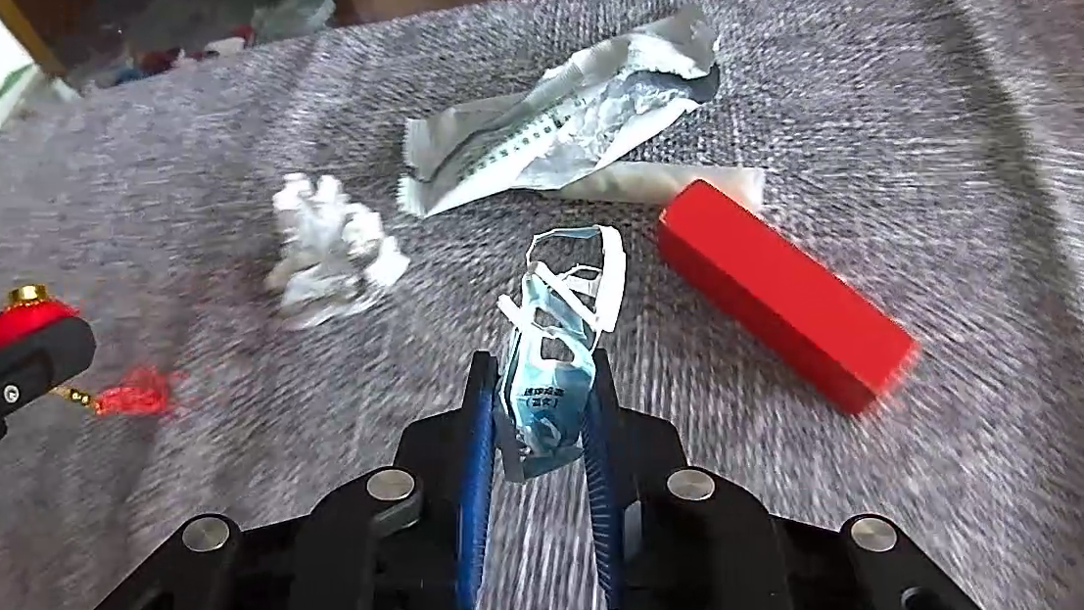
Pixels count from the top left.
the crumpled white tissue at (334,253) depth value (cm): 17.8
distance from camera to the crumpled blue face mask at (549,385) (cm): 11.3
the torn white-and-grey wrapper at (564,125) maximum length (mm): 126
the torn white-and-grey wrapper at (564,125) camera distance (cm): 17.8
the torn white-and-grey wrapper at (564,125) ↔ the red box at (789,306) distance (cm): 8.3
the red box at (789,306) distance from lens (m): 0.141
